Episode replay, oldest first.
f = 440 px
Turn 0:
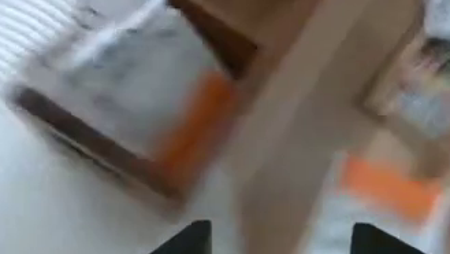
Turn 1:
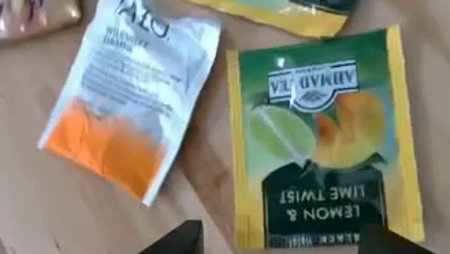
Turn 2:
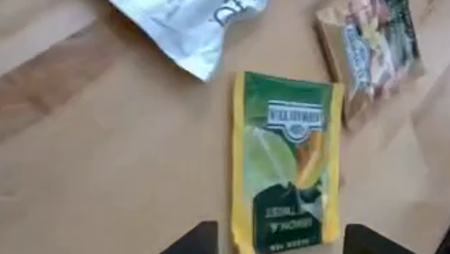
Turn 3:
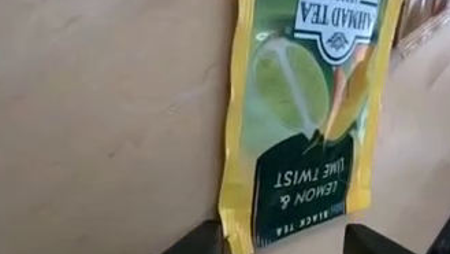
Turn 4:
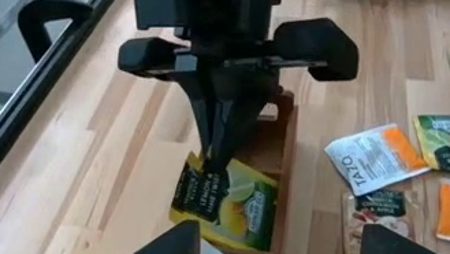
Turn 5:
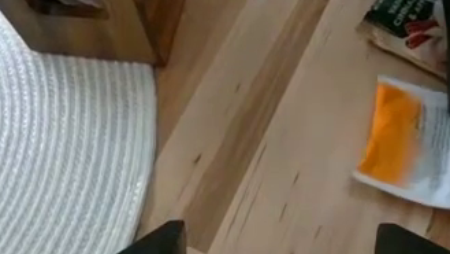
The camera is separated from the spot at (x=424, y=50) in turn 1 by 0.16 m.
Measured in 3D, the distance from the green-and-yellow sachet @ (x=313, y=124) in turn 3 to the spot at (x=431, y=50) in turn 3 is 0.07 m.
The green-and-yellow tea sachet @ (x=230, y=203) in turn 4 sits 0.34 m from the camera.
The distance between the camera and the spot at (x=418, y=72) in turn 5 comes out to 0.23 m.
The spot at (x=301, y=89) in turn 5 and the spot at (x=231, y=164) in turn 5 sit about 0.05 m from each other.
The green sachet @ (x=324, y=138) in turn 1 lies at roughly 0.16 m from the camera.
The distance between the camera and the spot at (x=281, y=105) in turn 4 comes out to 0.41 m.
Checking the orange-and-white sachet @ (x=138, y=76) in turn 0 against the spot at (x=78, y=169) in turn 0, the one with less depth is the orange-and-white sachet @ (x=138, y=76) in turn 0.
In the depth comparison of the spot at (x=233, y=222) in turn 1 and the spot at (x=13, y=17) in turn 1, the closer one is the spot at (x=233, y=222) in turn 1.
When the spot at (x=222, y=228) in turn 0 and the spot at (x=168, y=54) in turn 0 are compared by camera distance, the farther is the spot at (x=222, y=228) in turn 0.
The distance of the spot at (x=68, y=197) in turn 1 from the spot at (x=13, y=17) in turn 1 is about 0.09 m.
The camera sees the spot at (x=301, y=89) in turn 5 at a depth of 0.23 m.
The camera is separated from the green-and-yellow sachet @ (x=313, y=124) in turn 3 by 0.11 m.
